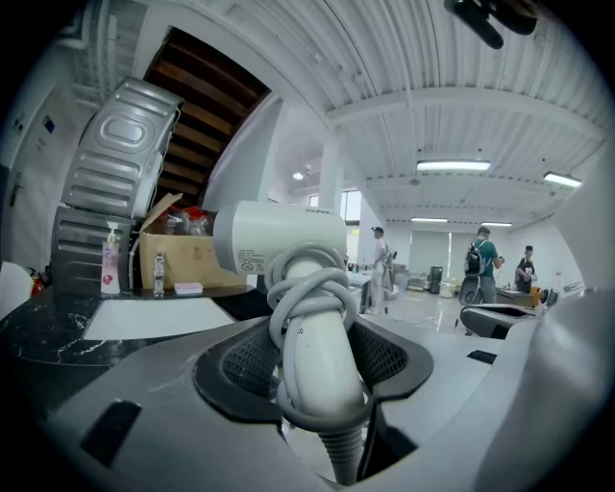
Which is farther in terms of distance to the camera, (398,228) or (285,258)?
(398,228)

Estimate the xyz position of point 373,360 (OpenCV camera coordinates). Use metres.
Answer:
(0.033, 0.062, 0.063)

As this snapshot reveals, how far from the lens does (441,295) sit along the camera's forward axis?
148.71 inches

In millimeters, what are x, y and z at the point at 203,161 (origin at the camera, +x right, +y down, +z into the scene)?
(-1466, -1127, 1538)

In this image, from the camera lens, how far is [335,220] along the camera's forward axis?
121 millimetres

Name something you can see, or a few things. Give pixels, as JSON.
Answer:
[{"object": "barrel", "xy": [289, 241]}, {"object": "ribbed metal case", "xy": [120, 174]}]

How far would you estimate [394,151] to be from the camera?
1.974 m

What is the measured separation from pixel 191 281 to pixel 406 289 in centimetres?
560.0

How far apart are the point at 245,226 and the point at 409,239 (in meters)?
5.503

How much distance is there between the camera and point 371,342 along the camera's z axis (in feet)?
0.221

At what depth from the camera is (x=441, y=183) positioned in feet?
7.060

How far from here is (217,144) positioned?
1.456 m

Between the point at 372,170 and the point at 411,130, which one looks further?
the point at 372,170

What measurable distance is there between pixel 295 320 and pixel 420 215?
505.8cm

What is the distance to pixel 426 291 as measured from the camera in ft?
13.663

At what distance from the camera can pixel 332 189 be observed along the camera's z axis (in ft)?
5.576

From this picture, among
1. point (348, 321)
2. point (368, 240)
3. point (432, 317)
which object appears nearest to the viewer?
point (348, 321)

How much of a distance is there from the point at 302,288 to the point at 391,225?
553.7cm
